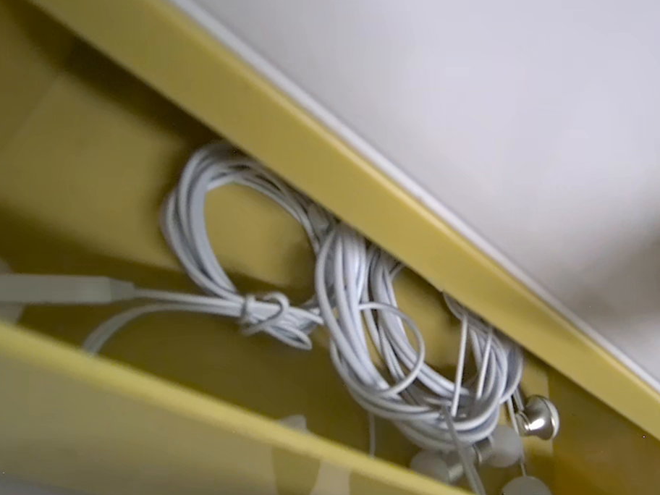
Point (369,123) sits 5.6 centimetres from the camera.
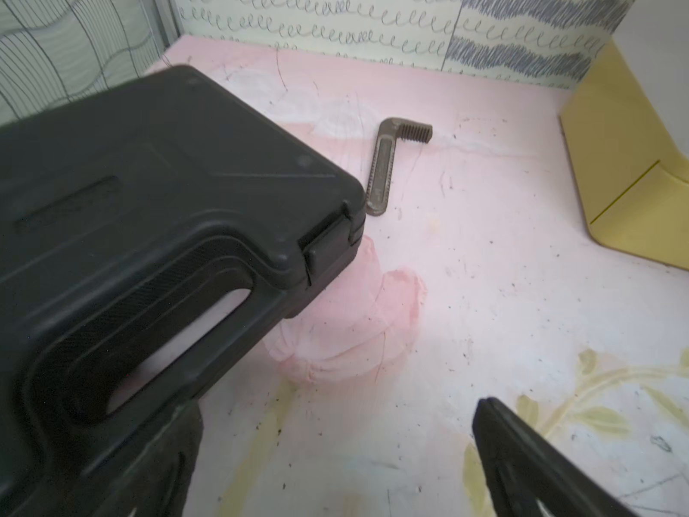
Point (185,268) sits 13.5 centimetres from the camera.
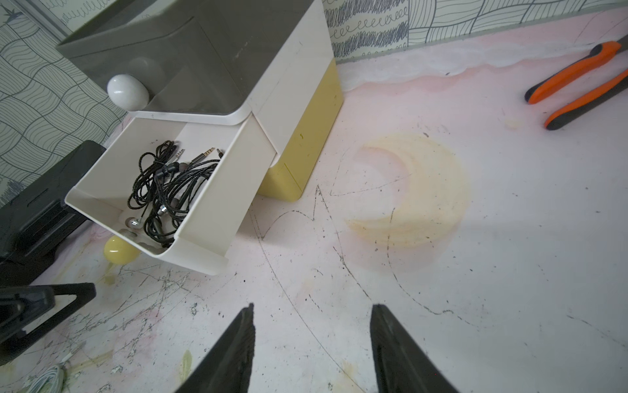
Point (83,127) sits 60.8 centimetres from the camera.
